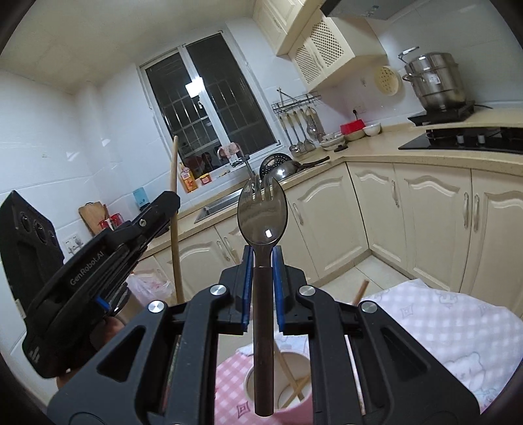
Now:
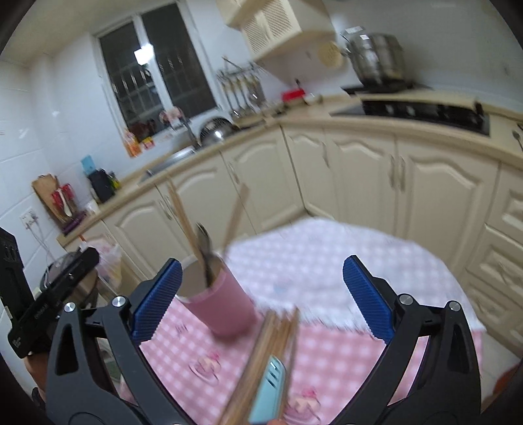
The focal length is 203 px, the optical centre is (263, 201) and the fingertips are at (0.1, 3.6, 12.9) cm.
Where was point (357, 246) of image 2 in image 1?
[452, 318]
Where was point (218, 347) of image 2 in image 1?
out of view
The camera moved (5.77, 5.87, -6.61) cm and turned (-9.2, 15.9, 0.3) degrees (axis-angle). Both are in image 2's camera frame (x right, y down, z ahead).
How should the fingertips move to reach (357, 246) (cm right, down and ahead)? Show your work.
Same point in image 1: (452, 318)
Lens distortion: too large to triangulate
Depth by eye ≈ 31.4 cm
Right of the camera ≈ 16.2 cm
Down from the camera ≈ 7.8 cm
From the fingertips = (right, down, depth) − fingertips = (16.2, 7.8, 31.4) − (0.1, 3.6, 12.9) = (16.1, 4.2, 18.5) cm
Would the fingertips close on that exact spot? no
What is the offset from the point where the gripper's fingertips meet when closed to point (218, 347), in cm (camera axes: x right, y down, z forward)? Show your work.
Same point in image 1: out of view, so can't triangulate
Depth by eye ≈ 23.6 cm
Right of the camera ≈ -6.7 cm
Down from the camera ≈ 21.5 cm
From the fingertips = (right, down, depth) − fingertips = (-6.7, 21.5, 23.6) − (0.1, 3.6, 12.9) = (-6.8, 17.9, 10.7) cm
Would the fingertips close on that exact spot? no
